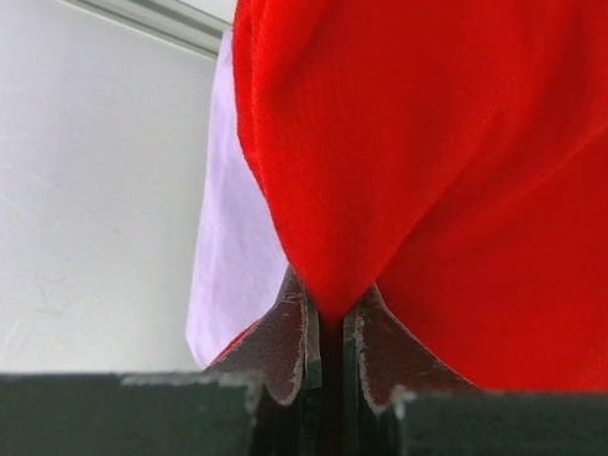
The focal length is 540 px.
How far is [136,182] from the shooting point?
51.0 cm

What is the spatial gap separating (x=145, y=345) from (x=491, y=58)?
0.473 meters

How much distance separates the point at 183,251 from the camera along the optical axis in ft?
1.799

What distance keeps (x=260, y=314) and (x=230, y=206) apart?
2.94 inches

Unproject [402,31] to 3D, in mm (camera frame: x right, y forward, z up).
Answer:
(21, 114, 43)

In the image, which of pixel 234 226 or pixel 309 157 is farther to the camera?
pixel 234 226

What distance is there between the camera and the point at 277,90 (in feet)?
0.341

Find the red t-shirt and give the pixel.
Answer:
(498, 153)

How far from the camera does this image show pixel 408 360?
0.261ft

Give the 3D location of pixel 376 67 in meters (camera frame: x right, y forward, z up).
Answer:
(0.015, 0.110, 0.034)

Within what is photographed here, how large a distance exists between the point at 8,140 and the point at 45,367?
0.625 ft

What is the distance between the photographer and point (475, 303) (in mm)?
156

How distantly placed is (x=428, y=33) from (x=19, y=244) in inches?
16.57

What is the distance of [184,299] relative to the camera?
554mm

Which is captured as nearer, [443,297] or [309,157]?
[309,157]

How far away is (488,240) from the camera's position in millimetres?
152

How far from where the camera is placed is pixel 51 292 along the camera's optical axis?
46.5 cm

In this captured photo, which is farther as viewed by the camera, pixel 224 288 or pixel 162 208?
pixel 162 208
